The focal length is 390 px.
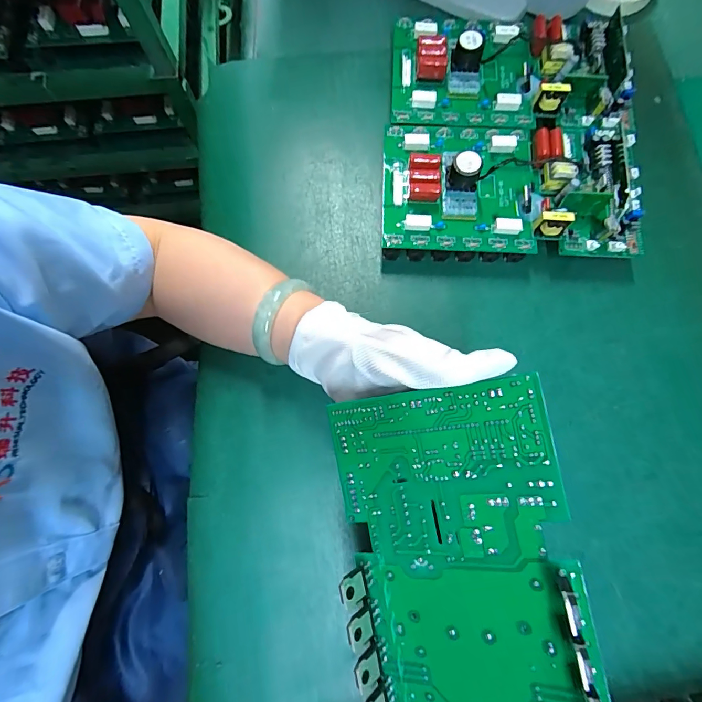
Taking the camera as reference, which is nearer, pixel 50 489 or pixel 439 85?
pixel 50 489

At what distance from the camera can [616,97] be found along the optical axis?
0.364 meters

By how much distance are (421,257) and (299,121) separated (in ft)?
0.650

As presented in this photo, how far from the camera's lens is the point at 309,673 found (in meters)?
0.305

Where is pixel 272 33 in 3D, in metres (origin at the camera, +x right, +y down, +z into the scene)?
(-0.086, -0.347, 0.431)

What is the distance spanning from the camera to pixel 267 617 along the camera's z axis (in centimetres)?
30.9

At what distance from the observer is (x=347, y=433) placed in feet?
0.818

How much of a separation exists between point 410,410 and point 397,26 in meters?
0.397

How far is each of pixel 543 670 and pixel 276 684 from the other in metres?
0.207

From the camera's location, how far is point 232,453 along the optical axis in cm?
33.8

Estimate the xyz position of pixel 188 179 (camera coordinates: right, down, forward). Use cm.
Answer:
(-26.1, -27.5, 63.2)

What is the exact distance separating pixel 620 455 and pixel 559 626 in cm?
18.8

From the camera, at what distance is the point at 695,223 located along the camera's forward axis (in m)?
0.383

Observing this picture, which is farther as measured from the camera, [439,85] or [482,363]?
[439,85]

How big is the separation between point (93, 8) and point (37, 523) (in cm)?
46.3

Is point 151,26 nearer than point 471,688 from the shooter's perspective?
No

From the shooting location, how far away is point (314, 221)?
1.244ft

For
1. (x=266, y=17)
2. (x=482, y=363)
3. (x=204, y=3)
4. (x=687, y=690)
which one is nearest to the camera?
(x=482, y=363)

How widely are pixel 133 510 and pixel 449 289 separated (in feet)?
1.213

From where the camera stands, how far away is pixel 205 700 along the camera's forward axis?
300mm

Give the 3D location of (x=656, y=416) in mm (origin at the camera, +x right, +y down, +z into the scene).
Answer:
(259, 56, 335)

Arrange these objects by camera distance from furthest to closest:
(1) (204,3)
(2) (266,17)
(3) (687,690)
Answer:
(1) (204,3), (2) (266,17), (3) (687,690)

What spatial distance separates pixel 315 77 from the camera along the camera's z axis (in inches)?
16.55
